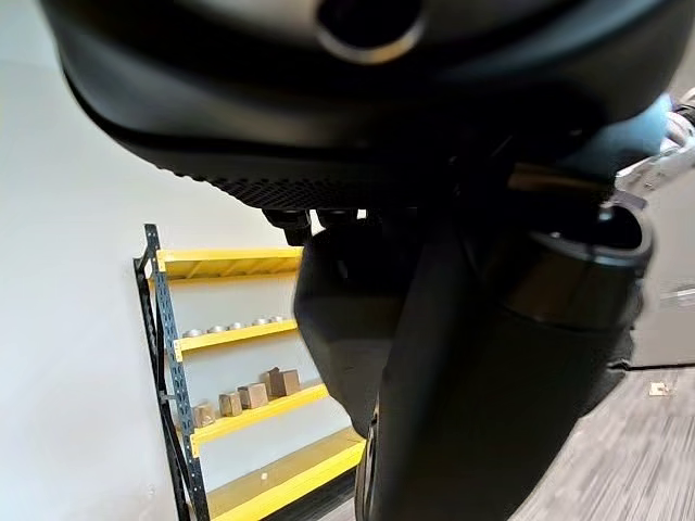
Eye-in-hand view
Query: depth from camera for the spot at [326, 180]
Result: approx. 0.065m
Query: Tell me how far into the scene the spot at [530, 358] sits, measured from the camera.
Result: approx. 0.058m
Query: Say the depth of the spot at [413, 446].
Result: approx. 0.074m
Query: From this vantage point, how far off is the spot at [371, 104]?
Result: approx. 0.051m
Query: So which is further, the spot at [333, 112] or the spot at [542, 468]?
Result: the spot at [542, 468]
